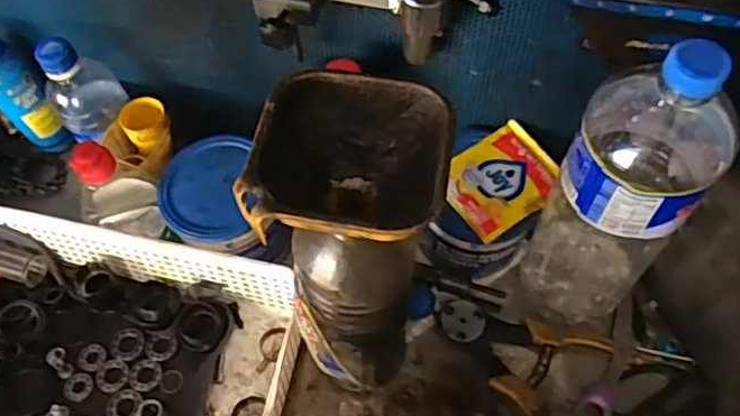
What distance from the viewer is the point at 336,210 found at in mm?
364

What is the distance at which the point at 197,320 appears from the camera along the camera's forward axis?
59.5 centimetres

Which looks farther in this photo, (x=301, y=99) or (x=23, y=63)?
(x=23, y=63)

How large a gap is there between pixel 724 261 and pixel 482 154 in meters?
0.201

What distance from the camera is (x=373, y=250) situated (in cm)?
38.5

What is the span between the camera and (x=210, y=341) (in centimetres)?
59.4

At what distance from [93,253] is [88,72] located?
0.547ft

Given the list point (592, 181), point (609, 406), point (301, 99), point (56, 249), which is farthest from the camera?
point (56, 249)

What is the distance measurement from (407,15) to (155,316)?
33.9cm

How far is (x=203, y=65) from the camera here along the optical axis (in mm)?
604

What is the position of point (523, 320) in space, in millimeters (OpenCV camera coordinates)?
(136, 99, 604)

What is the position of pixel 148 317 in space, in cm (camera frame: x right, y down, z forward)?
(-19.7, 9.8, 59.6)

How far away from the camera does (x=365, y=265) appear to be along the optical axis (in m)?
0.387

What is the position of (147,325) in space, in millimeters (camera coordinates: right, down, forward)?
(-197, 104, 595)

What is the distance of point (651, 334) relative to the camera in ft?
2.017

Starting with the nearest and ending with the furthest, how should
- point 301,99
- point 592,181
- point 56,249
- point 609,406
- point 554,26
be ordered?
1. point 301,99
2. point 592,181
3. point 554,26
4. point 609,406
5. point 56,249

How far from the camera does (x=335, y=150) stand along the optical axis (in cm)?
36.5

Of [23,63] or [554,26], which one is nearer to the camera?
[554,26]

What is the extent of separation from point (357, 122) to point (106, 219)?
0.307 metres

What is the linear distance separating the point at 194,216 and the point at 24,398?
21.5cm

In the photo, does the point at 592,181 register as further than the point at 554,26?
No

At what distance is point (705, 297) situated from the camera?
532 mm

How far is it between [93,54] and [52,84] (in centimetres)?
4.7
